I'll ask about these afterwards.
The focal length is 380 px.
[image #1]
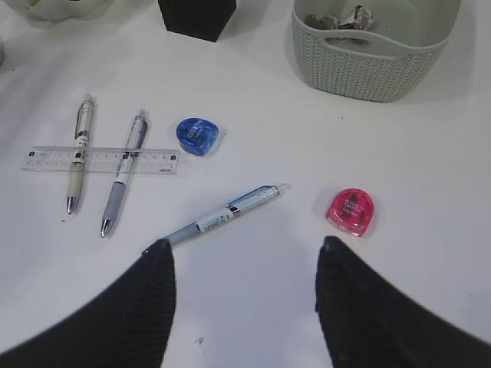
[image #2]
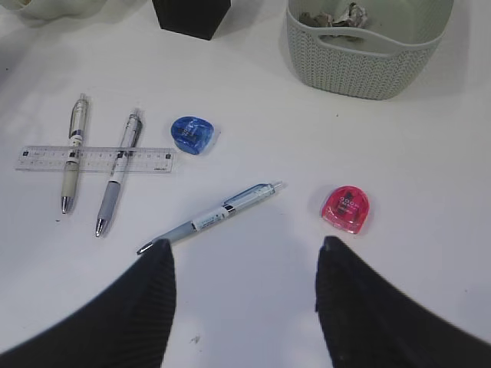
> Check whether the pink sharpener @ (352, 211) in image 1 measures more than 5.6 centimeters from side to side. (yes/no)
No
